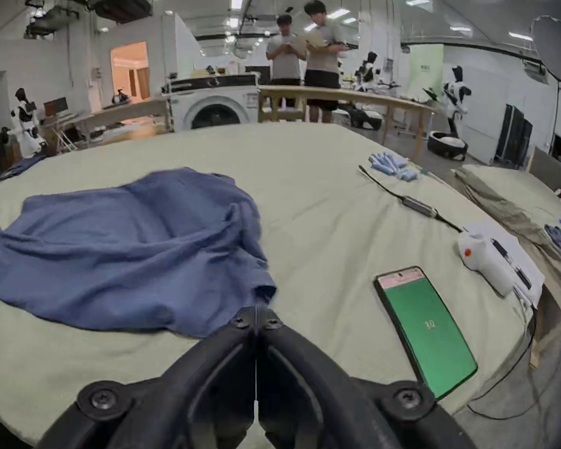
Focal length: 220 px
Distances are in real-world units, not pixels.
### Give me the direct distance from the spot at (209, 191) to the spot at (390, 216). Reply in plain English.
Around 31.3 cm.

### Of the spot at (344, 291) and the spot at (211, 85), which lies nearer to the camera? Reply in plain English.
The spot at (344, 291) is closer.

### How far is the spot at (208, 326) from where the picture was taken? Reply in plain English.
I'd say 18.6 cm.

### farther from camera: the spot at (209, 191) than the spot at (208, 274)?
Yes.

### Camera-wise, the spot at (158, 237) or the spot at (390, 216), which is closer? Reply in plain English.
The spot at (158, 237), by the look of it.

